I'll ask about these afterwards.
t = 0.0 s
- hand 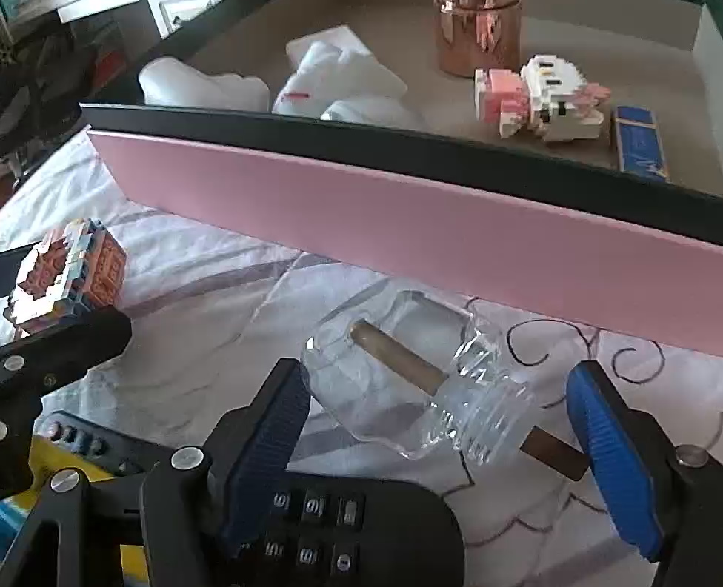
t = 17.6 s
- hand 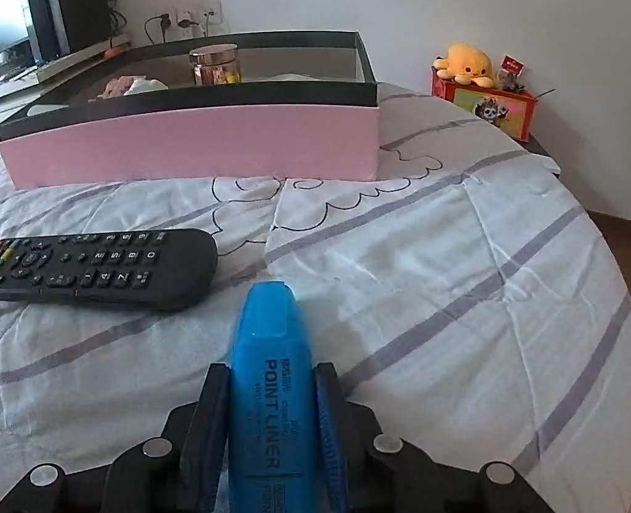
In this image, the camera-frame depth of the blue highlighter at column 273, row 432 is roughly 9.1 cm.
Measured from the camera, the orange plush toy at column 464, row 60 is 95.9 cm away.
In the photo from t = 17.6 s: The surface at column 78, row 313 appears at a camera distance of 13.7 cm.
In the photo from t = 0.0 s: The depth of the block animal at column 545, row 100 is 15.4 cm.
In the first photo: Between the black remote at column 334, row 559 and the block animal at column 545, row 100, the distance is 16.8 cm.
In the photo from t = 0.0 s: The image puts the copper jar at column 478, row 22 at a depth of 18.5 cm.
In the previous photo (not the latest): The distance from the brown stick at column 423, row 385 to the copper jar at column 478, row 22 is 17.1 cm.
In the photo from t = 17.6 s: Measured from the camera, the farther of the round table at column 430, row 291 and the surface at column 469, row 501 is the round table at column 430, row 291.
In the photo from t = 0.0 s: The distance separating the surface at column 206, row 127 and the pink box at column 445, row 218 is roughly 8.4 cm.
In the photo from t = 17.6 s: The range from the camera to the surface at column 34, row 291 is 13.3 cm.
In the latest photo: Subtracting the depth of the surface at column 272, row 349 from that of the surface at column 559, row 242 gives 6.4 cm.
